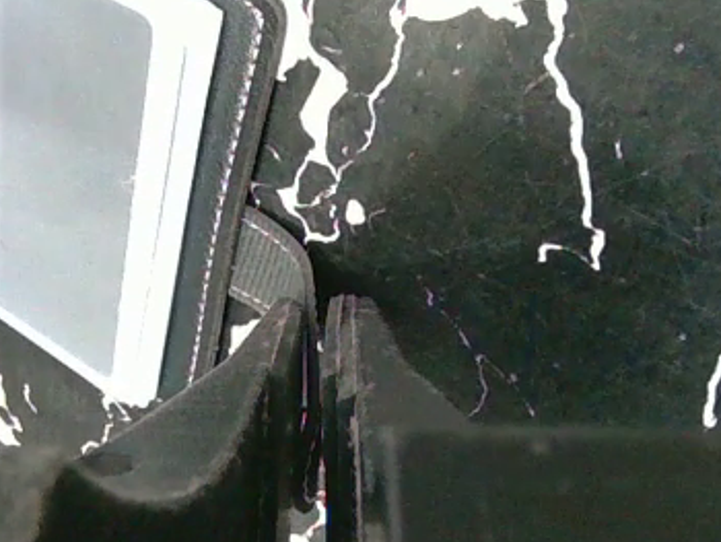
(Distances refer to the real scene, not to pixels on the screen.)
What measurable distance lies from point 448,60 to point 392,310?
0.160 ft

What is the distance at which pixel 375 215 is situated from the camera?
0.473 feet

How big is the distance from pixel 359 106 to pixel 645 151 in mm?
47

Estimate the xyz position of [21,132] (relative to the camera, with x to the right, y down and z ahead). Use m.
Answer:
(-0.070, -0.029, 0.166)

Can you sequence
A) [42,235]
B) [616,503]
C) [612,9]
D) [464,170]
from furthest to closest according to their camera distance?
[42,235]
[464,170]
[612,9]
[616,503]

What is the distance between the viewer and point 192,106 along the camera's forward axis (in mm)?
143

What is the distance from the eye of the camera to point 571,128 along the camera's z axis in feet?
0.397

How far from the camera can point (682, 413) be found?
0.437 ft

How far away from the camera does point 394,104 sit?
133mm

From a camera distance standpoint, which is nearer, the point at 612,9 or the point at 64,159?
the point at 612,9

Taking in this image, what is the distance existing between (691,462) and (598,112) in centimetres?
9.1

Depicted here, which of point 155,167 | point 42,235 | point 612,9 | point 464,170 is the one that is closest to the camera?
point 612,9

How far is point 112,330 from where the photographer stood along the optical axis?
0.589 feet

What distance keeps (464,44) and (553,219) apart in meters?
0.031

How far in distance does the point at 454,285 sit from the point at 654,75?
5.0 cm

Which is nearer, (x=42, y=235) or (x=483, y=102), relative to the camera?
(x=483, y=102)

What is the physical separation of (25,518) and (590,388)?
0.386 feet

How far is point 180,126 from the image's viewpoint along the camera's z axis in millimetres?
146

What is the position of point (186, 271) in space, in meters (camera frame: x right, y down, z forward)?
(-0.035, 0.000, 0.162)

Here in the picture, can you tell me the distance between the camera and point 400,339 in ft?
0.504

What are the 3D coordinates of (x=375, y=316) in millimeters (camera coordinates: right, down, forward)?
(2, 7, 131)

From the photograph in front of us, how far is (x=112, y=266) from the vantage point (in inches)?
6.68
